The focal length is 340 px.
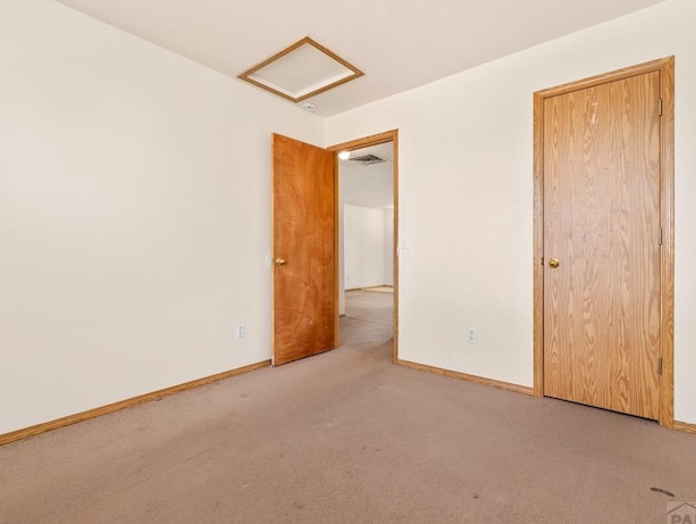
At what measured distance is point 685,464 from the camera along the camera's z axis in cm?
166

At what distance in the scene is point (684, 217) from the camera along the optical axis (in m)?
1.95

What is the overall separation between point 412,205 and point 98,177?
2.39 meters

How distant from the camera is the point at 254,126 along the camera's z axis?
3.07 meters

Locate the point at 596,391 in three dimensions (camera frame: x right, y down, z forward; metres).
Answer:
(1.65, 0.86, 2.27)

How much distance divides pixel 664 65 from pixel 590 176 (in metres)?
0.70

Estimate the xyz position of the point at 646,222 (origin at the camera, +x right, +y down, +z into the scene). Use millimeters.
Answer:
(1840, -245, 2086)

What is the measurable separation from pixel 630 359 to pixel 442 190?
1756 mm

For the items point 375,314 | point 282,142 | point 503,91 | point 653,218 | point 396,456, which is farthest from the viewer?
point 375,314

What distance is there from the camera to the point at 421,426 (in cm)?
204

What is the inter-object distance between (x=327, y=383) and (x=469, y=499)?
4.77 feet

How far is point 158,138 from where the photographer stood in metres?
2.45

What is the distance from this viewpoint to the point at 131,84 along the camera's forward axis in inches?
91.3

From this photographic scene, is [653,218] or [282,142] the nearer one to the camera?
[653,218]

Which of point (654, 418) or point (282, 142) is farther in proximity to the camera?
point (282, 142)

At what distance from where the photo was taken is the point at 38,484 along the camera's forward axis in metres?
1.54

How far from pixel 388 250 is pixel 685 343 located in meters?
8.74

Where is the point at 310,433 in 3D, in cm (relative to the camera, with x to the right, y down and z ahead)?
(-22, 98, 196)

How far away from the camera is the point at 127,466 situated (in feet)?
5.49

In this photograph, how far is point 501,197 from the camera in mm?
2617

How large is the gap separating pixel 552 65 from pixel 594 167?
797 mm

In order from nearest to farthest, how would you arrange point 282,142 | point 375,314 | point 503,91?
point 503,91
point 282,142
point 375,314
